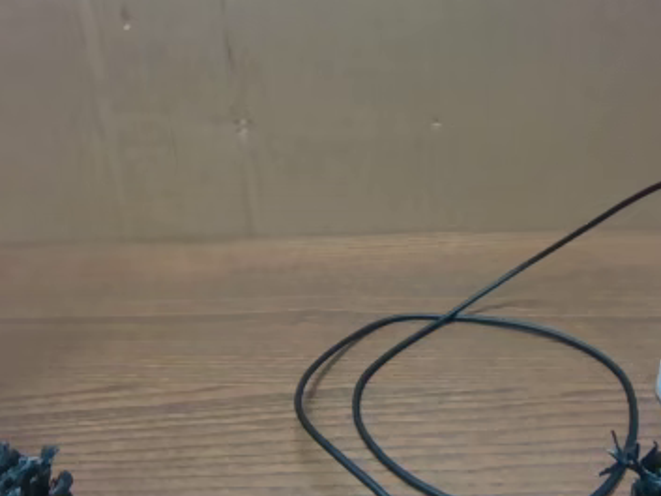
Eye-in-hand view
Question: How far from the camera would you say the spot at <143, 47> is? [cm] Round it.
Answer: About 59 centimeters

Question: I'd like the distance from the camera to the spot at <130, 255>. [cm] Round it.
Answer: About 64 centimeters

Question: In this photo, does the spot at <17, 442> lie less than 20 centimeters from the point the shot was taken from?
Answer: No

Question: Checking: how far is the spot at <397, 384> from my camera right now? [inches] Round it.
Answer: About 16 inches

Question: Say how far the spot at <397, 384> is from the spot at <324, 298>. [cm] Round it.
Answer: About 14 centimeters

